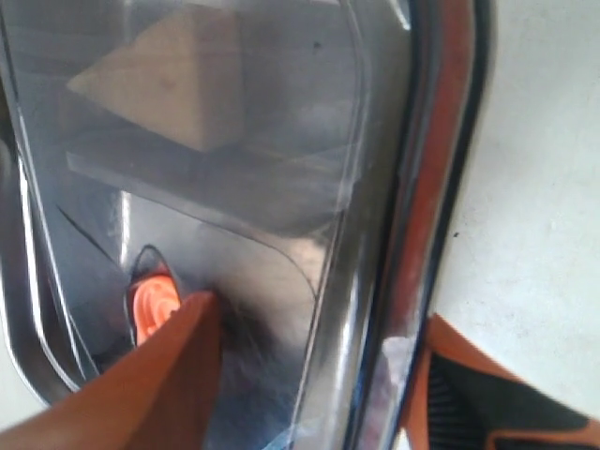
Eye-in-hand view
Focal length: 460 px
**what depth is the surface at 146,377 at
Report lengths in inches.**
3.0

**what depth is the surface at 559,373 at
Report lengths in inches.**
6.9

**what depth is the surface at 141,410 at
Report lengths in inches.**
2.7

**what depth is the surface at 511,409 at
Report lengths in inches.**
2.7

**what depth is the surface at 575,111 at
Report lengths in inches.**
5.7

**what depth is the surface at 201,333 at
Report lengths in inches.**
3.8

